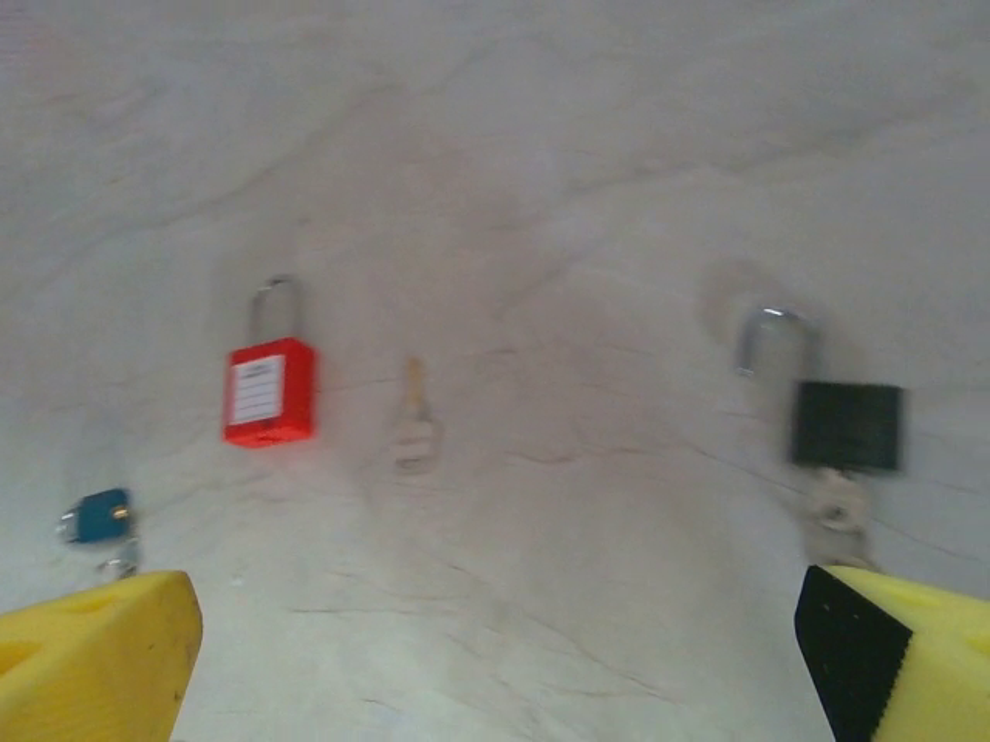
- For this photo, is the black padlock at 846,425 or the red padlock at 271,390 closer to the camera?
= black padlock
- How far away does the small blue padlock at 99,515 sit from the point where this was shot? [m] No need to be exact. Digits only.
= 0.31
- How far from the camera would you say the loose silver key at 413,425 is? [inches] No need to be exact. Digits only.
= 11
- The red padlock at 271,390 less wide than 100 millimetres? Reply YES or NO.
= YES
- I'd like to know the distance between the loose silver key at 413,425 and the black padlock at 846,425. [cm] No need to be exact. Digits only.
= 17
